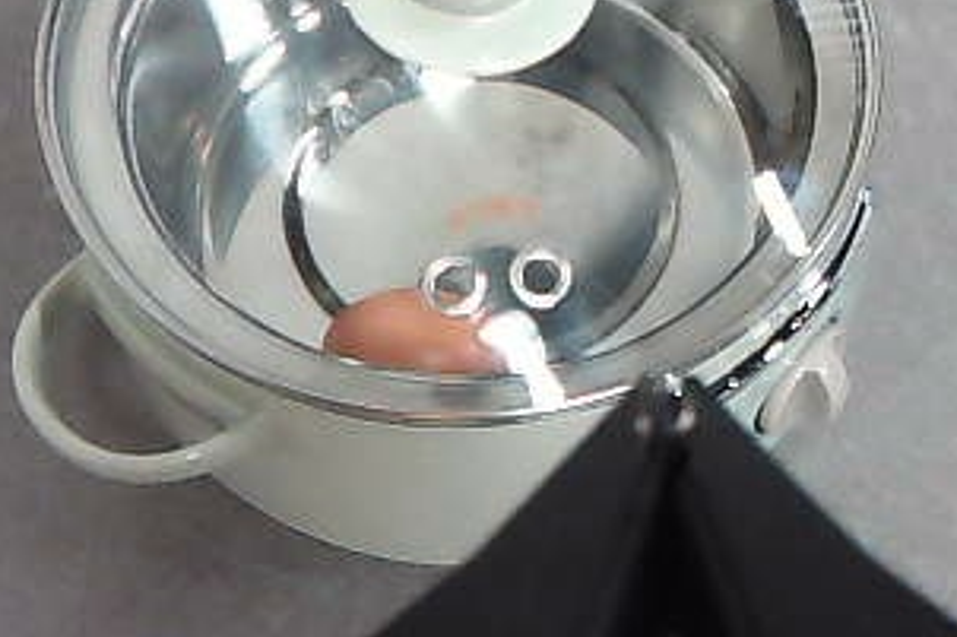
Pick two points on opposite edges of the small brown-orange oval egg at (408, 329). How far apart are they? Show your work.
Physical span ~ 4.5 cm
Endpoints: (332, 322), (480, 336)
Span in the image = sqrt((480 - 332)**2 + (336 - 322)**2) = 149 px
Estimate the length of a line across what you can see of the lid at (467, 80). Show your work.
Physical span ~ 24.0 cm
Endpoints: (39, 80), (873, 80)
Span in the image = 873 - 39 = 834 px
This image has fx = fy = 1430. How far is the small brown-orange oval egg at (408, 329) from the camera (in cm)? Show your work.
Distance = focal length * physical span / span in the image = 1430 * 4.5 / 149 = 43.2 cm
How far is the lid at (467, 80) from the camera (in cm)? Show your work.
Distance = focal length * physical span / span in the image = 1430 * 24.0 / 834 = 41.2 cm
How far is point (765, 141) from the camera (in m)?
0.504
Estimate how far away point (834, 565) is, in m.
0.094
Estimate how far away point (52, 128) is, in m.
0.394
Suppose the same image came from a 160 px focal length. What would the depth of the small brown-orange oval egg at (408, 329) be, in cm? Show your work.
Distance = focal length * physical span / span in the image = 160 * 4.5 / 149 = 4.8 cm
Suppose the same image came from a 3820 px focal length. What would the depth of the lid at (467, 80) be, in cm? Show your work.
Distance = focal length * physical span / span in the image = 3820 * 24.0 / 834 = 109.9 cm
